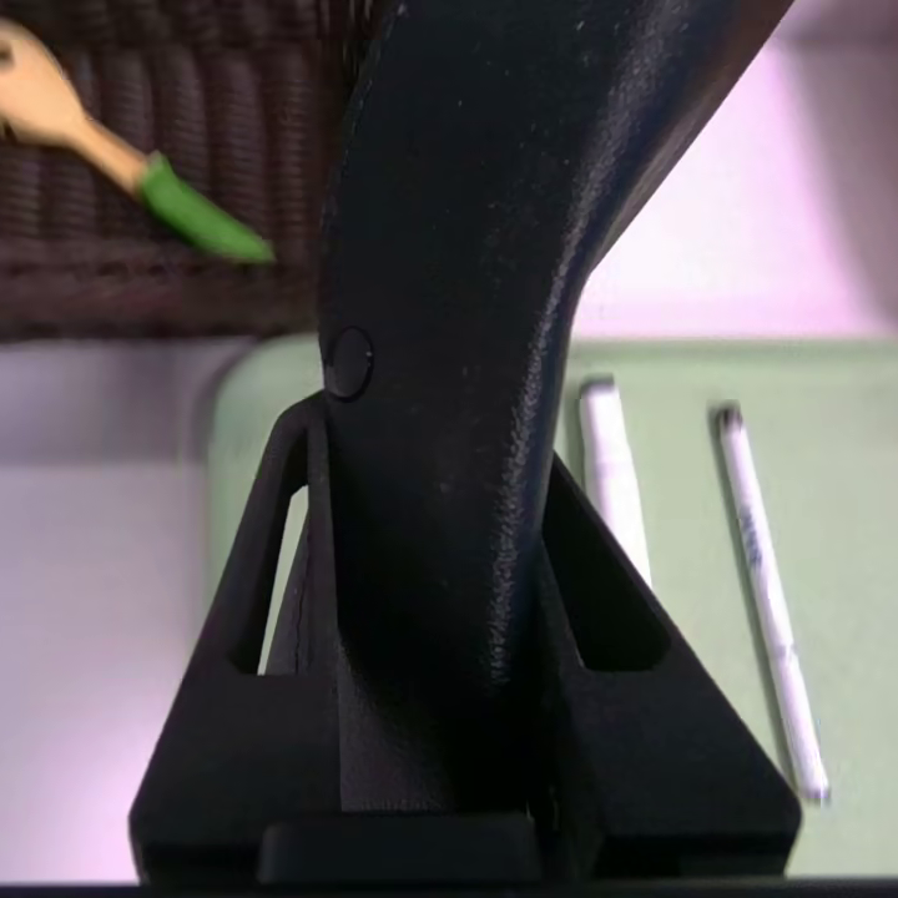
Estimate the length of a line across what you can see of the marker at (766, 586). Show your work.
Real size: about 14.2 cm
Edge pixels: (724, 406), (817, 803)
Size in the image = sqrt((817 - 724)^2 + (803 - 406)^2) = 408 px
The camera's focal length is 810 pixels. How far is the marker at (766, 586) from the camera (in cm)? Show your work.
Distance from the camera = focal length * real size / size in the image = 810 * 14.2 / 408 = 28.2 cm
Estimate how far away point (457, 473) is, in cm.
9.1
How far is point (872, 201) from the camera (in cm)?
36.5
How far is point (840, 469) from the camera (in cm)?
31.2
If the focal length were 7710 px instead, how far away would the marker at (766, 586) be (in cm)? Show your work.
Distance from the camera = focal length * real size / size in the image = 7710 * 14.2 / 408 = 268.3 cm
